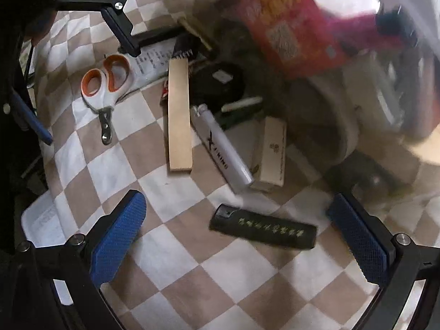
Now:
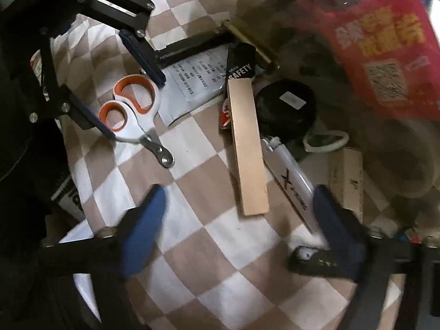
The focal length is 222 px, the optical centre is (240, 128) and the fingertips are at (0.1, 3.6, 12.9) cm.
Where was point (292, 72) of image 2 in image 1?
[229, 56]
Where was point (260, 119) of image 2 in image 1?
[194, 92]
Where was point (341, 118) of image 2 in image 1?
[267, 92]
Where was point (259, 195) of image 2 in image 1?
[184, 153]
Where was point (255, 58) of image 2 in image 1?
[198, 47]
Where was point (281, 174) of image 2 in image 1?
[206, 137]
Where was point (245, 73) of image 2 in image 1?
[187, 56]
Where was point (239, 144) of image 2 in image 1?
[171, 111]
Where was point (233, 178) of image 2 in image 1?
[166, 140]
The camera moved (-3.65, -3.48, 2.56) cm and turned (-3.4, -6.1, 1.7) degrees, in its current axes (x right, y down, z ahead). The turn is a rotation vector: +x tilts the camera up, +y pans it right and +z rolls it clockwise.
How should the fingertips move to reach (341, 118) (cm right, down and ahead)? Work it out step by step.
Same point in image 1: (267, 92)
Lens distortion: too large to triangulate
Depth ≈ 14.7 cm
Right of the camera ≈ 7.3 cm
Down from the camera ≈ -0.7 cm
Offset = (right, down, depth) - fingertips = (7.3, -0.7, 14.7) - (0.1, 3.6, 12.9) = (7.2, -4.3, 1.8) cm
Between the fingers? no
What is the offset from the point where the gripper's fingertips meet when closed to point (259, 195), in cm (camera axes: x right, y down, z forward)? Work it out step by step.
Same point in image 1: (184, 153)
Lens distortion: small
Corrected for the turn = (184, 153) rotated by (3.4, 6.1, -1.7) degrees = (209, 141)
Shift in y = 141 - 195 = -54 px
Pixels from centre = 141 - 128 = 13 px
Depth = (focal length * move down - pixels from centre * move ahead) / shift = (222 * (-3.48) - 13 * 2.56) / (-54) = (-772.56 - 33.28) / (-54) = -805.84 / (-54) = 14.9 cm
Right of the camera ≈ 1.3 cm
Down from the camera ≈ 4.7 cm
Offset = (right, down, depth) - fingertips = (1.3, 4.7, 14.9) - (0.1, 3.6, 12.9) = (1.2, 1.1, 2.0) cm
Between the fingers? no
